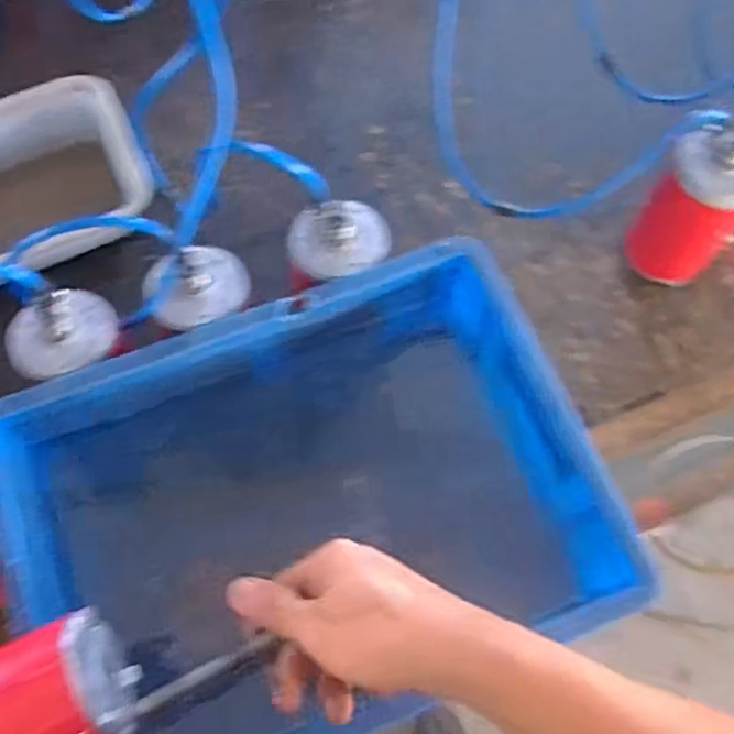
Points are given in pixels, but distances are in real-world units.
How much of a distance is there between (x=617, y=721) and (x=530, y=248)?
0.498 metres

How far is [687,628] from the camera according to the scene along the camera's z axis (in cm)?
139.2

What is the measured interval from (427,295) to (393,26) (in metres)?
0.370

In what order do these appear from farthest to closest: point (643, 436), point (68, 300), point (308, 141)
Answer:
point (308, 141)
point (643, 436)
point (68, 300)

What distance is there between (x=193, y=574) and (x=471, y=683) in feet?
1.341

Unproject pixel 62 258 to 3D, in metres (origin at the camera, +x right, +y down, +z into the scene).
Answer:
(-0.236, -0.085, 0.574)

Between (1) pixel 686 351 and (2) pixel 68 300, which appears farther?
(1) pixel 686 351

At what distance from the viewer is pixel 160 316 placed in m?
0.569

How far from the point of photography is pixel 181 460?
2.370 feet

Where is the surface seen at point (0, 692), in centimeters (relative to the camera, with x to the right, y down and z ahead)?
(-21.8, 19.2, 44.3)

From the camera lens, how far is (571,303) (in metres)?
0.727

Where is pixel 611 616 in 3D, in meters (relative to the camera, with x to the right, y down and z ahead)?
(0.161, 0.164, 0.507)

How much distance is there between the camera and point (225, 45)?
1.615ft

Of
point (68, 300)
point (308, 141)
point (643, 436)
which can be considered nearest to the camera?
point (68, 300)

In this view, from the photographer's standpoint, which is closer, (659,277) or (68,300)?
(68,300)

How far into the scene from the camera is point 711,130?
2.062 feet

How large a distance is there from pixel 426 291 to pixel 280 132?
0.289 meters

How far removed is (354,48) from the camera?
0.838 metres

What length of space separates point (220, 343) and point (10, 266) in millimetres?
162

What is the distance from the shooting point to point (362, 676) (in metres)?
0.394

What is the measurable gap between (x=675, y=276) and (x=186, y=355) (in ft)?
1.497

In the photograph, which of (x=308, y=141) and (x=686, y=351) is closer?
(x=686, y=351)

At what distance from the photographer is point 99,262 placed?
61.2 centimetres
